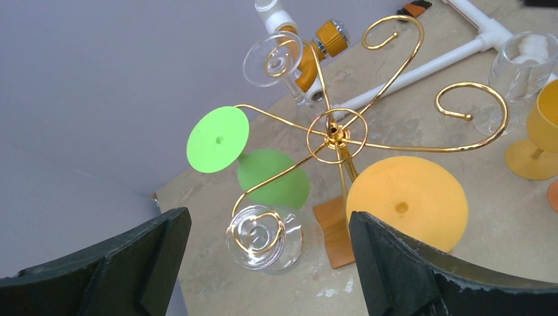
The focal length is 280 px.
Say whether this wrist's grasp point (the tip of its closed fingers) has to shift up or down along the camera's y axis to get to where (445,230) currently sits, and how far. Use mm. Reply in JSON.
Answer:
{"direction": "down", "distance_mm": 19}

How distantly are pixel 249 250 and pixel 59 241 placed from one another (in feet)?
1.421

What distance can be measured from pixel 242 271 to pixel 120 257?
537 mm

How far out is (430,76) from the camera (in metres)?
0.596

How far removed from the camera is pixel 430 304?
6.7cm

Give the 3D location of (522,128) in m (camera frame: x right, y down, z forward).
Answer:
(0.421, -0.054, 0.490)

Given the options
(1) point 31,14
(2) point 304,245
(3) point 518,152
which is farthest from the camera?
(3) point 518,152

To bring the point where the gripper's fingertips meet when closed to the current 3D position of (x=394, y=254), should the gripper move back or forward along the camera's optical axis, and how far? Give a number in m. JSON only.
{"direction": "back", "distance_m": 0.060}

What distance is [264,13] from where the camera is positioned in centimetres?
37.6

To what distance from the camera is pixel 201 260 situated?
62.6 cm

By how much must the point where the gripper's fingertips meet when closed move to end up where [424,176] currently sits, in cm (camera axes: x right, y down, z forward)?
(10.2, -1.3, 4.1)

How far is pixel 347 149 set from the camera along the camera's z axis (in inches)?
10.46

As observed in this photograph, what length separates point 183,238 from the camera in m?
0.137

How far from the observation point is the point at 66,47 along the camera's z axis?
1.485 feet

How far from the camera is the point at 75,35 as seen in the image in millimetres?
447

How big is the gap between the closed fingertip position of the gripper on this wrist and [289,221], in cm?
11.5

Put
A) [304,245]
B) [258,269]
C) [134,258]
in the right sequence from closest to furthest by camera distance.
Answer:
1. [134,258]
2. [258,269]
3. [304,245]

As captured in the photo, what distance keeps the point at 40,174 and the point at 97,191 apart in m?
0.113

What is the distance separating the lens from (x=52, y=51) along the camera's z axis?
0.447m

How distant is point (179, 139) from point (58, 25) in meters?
0.313

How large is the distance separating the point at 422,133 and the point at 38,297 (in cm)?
59.8

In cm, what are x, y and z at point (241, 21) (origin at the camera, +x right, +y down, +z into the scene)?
(-8.0, -26.8, 55.0)

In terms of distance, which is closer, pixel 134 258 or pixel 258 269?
pixel 134 258

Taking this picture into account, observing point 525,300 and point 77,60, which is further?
point 77,60

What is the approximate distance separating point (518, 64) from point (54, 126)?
0.760 metres

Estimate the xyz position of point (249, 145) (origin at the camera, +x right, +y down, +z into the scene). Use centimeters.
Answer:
(-8.1, -3.2, 70.7)
